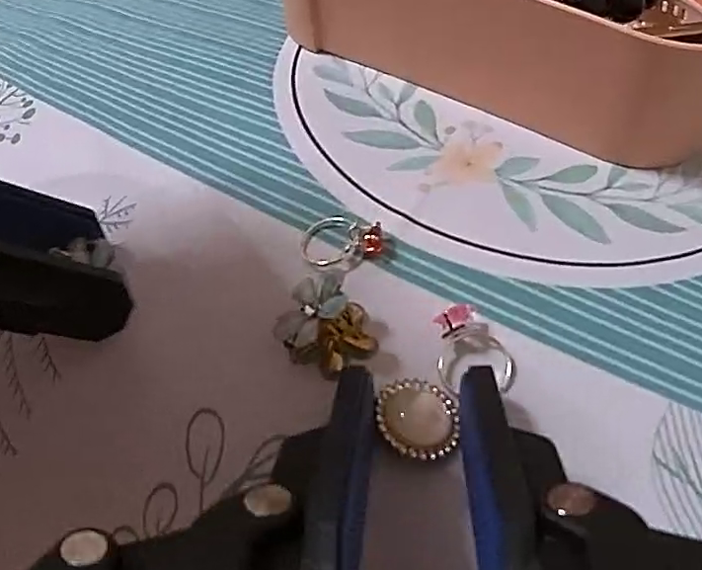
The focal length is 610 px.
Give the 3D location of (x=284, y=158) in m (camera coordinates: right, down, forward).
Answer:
(-0.020, -0.038, 0.181)

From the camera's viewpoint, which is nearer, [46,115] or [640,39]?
[640,39]

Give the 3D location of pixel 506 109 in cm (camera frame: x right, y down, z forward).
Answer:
(4.8, -5.5, 18.0)

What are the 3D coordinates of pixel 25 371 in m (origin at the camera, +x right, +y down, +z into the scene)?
(-0.088, 0.025, 0.145)

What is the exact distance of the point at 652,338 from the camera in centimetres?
13.5

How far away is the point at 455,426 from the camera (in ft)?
0.415

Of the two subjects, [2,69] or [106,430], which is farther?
[2,69]

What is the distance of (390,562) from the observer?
0.113 m

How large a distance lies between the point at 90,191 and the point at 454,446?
136mm

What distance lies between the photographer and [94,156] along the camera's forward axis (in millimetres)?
191

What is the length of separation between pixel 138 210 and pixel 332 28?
9.3cm

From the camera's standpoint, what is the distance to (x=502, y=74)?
17.1 cm

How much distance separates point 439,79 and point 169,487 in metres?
0.146

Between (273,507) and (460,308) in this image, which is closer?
(273,507)

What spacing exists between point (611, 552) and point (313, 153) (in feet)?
0.469

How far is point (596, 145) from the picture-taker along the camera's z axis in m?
0.168

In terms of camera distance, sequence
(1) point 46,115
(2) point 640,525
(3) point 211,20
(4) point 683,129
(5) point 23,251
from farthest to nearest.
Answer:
(3) point 211,20
(1) point 46,115
(4) point 683,129
(5) point 23,251
(2) point 640,525

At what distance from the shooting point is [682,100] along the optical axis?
0.144 meters

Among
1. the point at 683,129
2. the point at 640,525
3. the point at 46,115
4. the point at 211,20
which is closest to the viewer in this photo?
the point at 640,525

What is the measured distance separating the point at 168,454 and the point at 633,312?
0.116 m

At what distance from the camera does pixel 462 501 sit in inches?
4.67

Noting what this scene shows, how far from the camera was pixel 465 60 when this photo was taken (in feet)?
0.575
